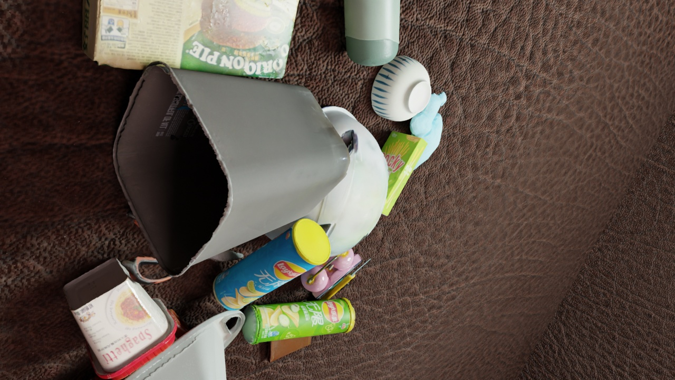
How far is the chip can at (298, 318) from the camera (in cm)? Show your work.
Edges: (242, 326), (355, 317)
True size across the view ≈ 21.9 cm
Size in the image = √((355 - 242)² + (326 - 317)²) = 113 px
Focal length ≈ 480 px
Distance from the camera = focal length · true size / size in the image = 480 · 21.9 / 113 = 93.0 cm
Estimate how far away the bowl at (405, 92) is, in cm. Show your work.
Edges: (400, 55), (400, 121)
True size across the view ≈ 11.8 cm
Size in the image = 121 - 55 = 66 px
Distance from the camera = focal length · true size / size in the image = 480 · 11.8 / 66 = 85.8 cm
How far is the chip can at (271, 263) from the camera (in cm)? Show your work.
Edges: (213, 294), (326, 233)
True size across the view ≈ 19.8 cm
Size in the image = √((326 - 213)² + (294 - 233)²) = 128 px
Distance from the camera = focal length · true size / size in the image = 480 · 19.8 / 128 = 74.2 cm
